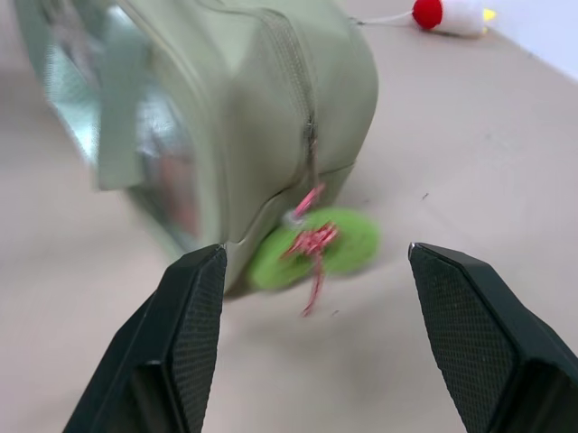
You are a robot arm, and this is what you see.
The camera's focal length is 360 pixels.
Along the viewing direction, how far away is the green plush keychain at (314, 248)?
18.6 cm

Checking: how far is the point at (179, 81) from the point at (117, 351)?
8.9 cm

Guess how far the point at (179, 329) is from the lens.
6.4 cm

How far back from the lens is the point at (117, 351)?
6.1 cm

How far does the point at (179, 81) lie from the point of view of this shot?
11.7 cm

